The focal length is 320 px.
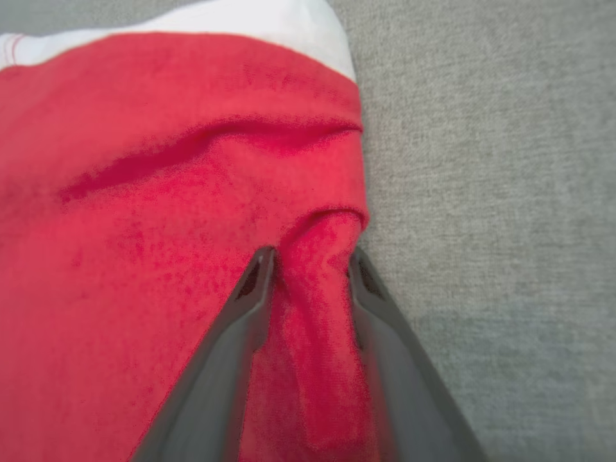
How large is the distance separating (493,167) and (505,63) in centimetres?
3.6

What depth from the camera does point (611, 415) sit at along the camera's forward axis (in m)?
0.08

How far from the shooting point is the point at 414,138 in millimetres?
104

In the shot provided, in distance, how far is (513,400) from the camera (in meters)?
0.08

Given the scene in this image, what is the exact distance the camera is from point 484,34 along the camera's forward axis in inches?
4.14

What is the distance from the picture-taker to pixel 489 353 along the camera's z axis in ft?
0.28

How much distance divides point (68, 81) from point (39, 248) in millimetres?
62

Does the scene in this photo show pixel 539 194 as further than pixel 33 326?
No

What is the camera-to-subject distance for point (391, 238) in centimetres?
10.0

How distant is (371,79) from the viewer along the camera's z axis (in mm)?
114

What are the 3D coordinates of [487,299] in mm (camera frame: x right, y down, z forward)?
(50, 19, 89)

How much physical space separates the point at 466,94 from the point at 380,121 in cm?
2.8

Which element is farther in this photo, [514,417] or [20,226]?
[20,226]

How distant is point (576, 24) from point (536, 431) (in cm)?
12.0

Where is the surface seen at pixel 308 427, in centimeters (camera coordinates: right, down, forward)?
(0.0, 6.0, 9.6)

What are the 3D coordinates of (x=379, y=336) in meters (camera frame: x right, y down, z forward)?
(0.017, 0.025, 0.075)

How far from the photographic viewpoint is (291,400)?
0.324 ft

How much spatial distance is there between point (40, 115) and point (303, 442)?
14.1cm

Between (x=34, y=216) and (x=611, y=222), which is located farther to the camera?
(x=34, y=216)

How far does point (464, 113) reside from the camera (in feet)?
0.33

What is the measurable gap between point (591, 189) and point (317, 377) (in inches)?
3.67
